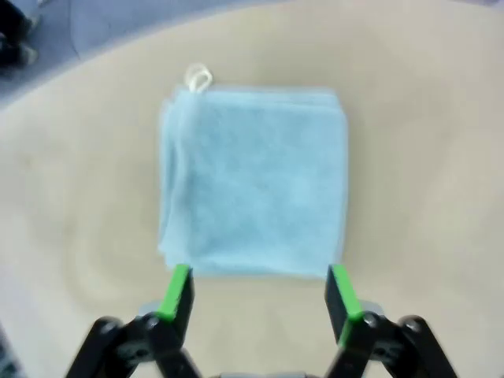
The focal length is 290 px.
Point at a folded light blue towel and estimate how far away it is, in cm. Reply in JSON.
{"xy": [256, 181], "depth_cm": 26.9}
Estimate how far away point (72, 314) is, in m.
0.34
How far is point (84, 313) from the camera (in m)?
0.34
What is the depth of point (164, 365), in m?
0.08
